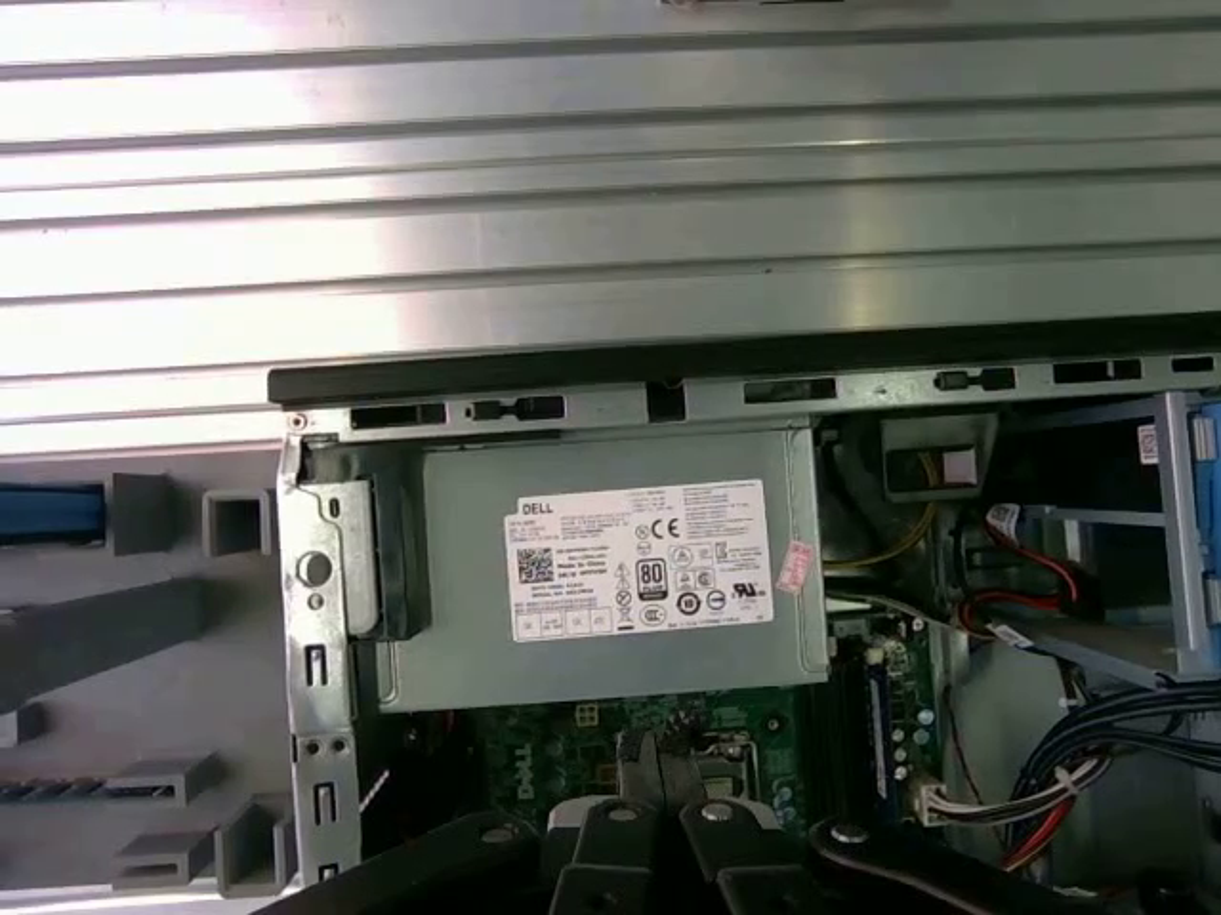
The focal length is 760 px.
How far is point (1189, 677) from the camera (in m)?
0.222
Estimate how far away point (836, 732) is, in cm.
35.6
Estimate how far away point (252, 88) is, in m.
0.383
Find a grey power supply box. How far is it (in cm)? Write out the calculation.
Position in the image: (603, 567)
Endpoints: (430, 578), (814, 551)
Size in the image = sqrt((814 - 430)^2 + (578 - 551)^2) = 385 px
True size ≈ 11.4 cm
Depth = focal length * true size / size in the image = 760 * 11.4 / 385 = 22.5 cm
